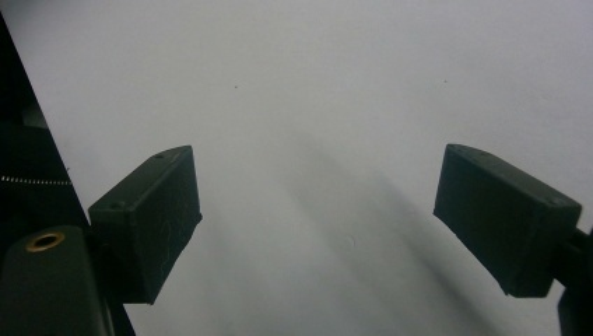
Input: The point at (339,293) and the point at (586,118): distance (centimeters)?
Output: 12.3 cm
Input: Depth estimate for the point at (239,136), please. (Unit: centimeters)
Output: 16.4 cm
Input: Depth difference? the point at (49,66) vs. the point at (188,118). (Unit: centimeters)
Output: 5.7 cm
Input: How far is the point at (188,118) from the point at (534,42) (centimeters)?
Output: 18.1 cm
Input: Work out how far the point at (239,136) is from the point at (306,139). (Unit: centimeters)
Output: 3.7 cm
